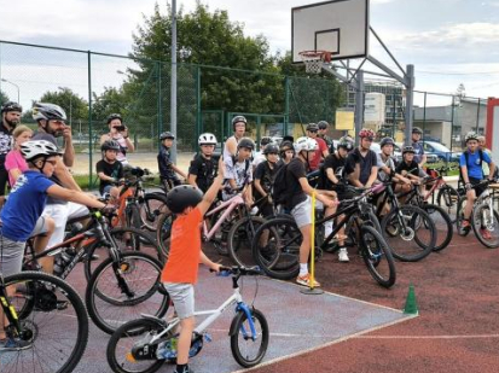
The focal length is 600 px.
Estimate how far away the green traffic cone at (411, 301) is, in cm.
588.7
